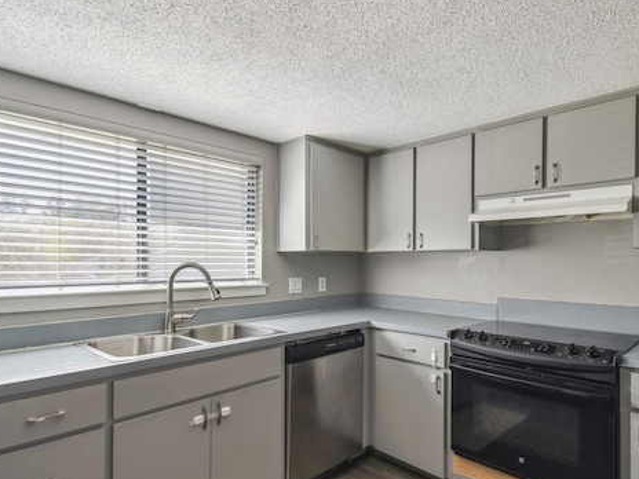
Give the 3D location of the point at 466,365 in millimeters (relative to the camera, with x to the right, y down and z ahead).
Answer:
(803, 688, 2189)

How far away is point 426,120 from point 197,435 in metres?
2.12

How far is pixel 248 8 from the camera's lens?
4.86ft

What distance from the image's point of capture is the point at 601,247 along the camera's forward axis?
2.28 metres

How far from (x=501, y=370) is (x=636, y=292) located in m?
0.90

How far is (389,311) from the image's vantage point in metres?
3.18

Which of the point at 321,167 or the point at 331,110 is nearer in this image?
the point at 331,110

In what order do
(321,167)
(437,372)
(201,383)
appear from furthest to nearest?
(321,167) → (437,372) → (201,383)

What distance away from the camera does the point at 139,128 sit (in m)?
2.47

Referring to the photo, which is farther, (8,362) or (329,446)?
(329,446)

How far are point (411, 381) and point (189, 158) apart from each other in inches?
77.2

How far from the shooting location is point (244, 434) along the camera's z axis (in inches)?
82.9

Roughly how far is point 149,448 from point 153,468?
0.10 meters

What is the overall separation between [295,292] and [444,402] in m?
1.37

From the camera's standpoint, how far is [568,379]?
5.93ft

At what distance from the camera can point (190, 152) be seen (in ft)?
8.92

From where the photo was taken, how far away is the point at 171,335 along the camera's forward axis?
7.83 ft

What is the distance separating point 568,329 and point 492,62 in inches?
62.0

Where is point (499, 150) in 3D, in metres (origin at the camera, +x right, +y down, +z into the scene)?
(1.10, -0.54, 2.48)

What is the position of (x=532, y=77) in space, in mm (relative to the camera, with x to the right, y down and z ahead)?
(1003, -759, 1905)

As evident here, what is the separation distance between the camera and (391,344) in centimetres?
258

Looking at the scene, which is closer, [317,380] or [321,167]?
[317,380]

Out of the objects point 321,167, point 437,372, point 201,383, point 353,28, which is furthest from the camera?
point 321,167
